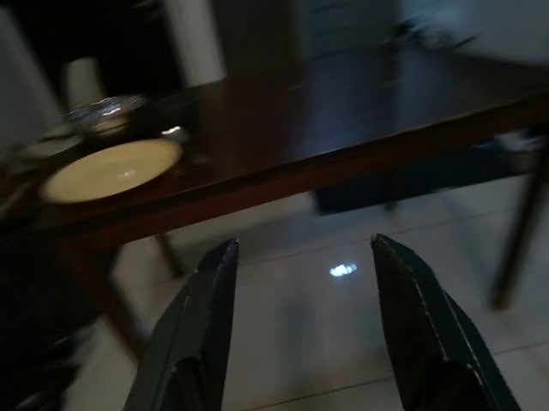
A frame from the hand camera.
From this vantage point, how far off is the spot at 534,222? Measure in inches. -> 31.3 inches
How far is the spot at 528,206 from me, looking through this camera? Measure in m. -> 0.780 meters
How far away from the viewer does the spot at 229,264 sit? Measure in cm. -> 9.7 centimeters
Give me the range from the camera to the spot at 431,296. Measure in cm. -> 7.7 centimeters
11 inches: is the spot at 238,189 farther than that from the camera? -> Yes
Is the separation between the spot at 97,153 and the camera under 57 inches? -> Yes
